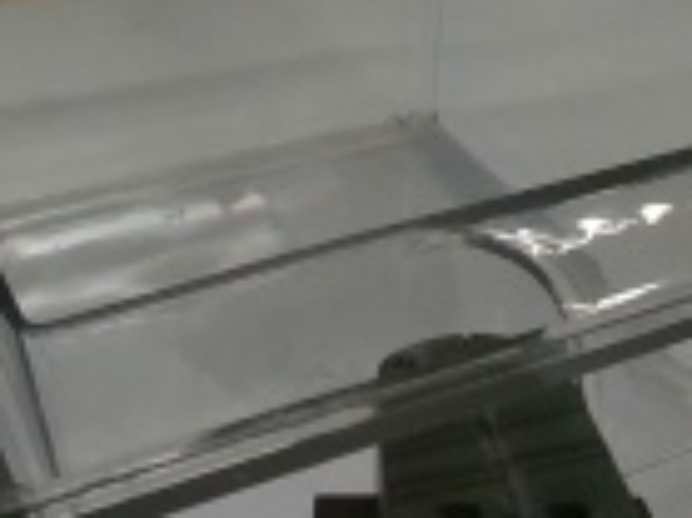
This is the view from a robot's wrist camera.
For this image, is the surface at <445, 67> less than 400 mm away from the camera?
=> Yes
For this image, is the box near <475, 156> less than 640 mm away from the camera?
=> Yes
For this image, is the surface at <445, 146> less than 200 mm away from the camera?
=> No
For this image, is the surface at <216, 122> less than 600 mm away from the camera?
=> Yes
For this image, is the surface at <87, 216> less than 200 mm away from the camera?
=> No
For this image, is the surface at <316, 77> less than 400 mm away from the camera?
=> Yes
